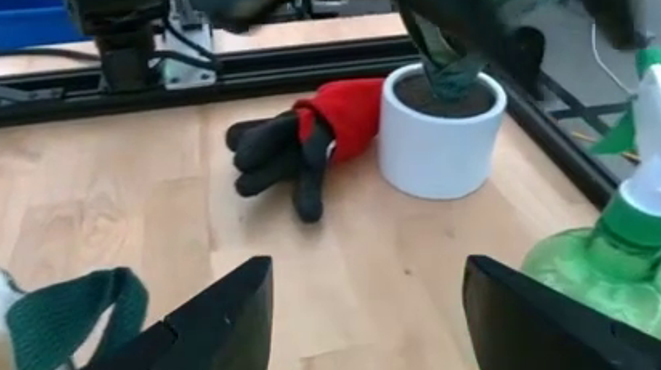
Checking: how far is point 525,237 from my camera right now? Report lengths in centimeters. Format: JSON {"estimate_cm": 38.7}
Which one is closer up, the green spray bottle or point 371,103? Format: JSON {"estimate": "green spray bottle"}
